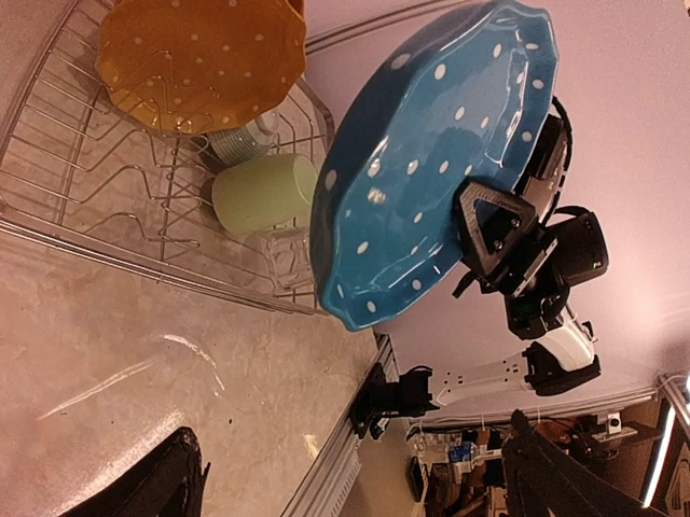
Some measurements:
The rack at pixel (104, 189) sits 32.2 cm from the gripper's fingertips.
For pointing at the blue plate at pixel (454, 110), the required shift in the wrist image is up.
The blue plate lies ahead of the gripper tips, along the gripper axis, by 11.9 cm.
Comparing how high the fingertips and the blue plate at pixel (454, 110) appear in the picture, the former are lower.
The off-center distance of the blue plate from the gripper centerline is 5.1 cm to the right.
